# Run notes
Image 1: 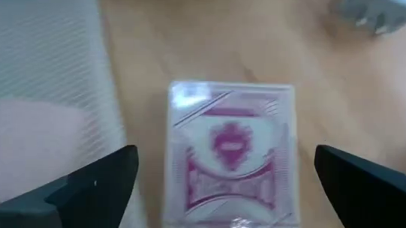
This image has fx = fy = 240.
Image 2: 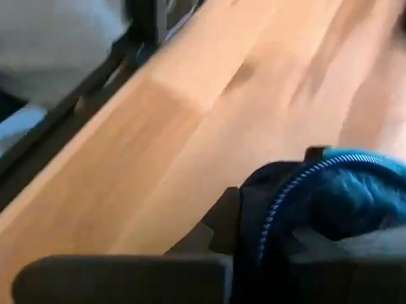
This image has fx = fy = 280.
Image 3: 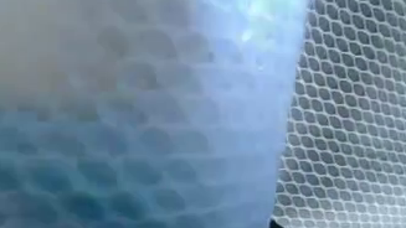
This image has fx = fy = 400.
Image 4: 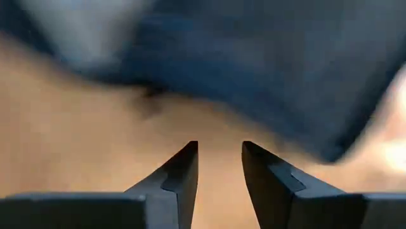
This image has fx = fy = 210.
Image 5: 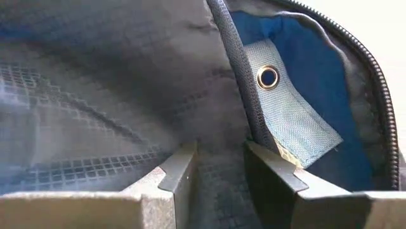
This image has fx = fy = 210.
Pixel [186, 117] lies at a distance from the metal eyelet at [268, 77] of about 6 cm.
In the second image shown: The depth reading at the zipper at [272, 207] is 8 cm.
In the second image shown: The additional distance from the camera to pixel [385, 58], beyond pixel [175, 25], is 6 cm.
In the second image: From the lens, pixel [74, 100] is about 16 cm away.
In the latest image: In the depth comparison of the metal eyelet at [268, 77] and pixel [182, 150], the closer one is pixel [182, 150].
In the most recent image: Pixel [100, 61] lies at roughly 11 cm from the camera.
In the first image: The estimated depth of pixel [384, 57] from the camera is 16 cm.
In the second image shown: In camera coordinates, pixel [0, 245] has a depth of 13 cm.
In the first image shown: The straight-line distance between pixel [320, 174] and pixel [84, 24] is 16 cm.
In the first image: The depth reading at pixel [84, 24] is 15 cm.
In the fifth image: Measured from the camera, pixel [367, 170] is 11 cm away.
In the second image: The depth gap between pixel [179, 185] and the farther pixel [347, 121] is 4 cm.
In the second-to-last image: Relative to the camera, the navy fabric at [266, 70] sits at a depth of 17 cm.
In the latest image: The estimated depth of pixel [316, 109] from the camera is 12 cm.
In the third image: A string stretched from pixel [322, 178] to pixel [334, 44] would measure 5 cm.
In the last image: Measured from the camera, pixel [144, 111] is 11 cm away.
